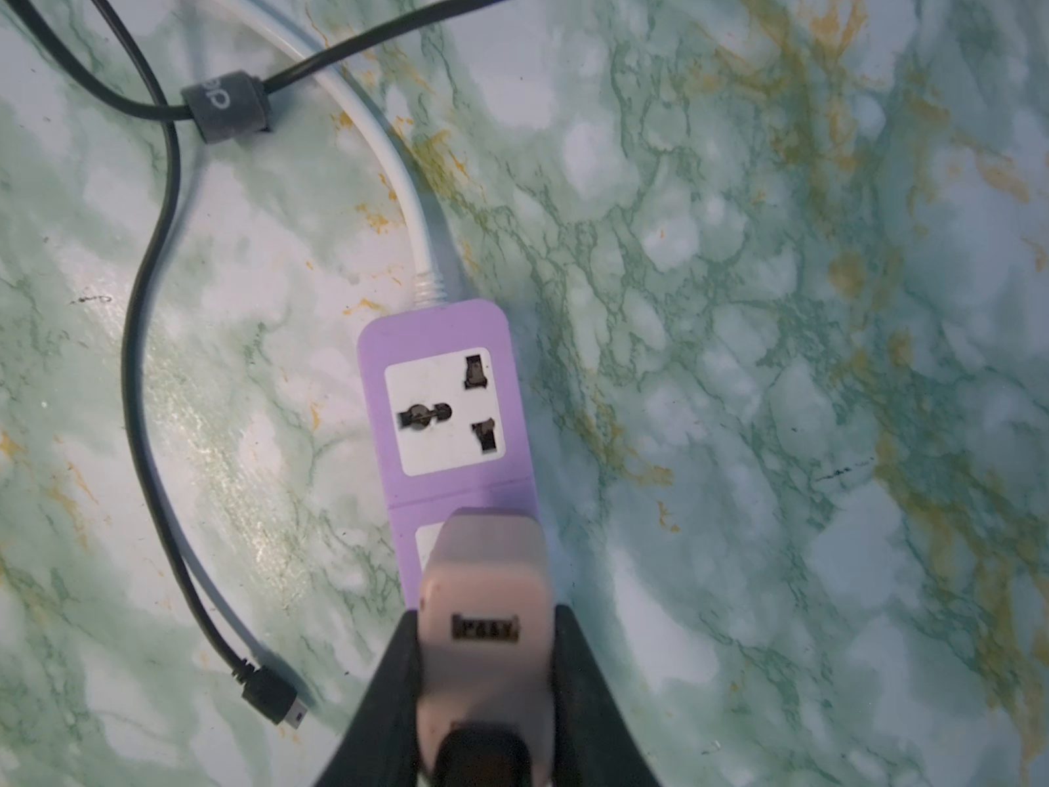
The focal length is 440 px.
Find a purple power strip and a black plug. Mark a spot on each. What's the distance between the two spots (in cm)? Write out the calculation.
Purple power strip: pixel (408, 337), depth ≈ 13.4 cm
Black plug: pixel (267, 692), depth ≈ 16.9 cm
Offset in the image plane ≈ 13.8 cm
Depth offset = 16.9 - 13.4 = 3.5 cm
Distance = √(offset in the image plane² + depth offset²) = √(13.8² + 3.5²) = 14.2 cm
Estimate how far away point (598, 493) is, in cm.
16.9
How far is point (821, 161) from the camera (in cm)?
16.1
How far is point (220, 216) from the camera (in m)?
0.158
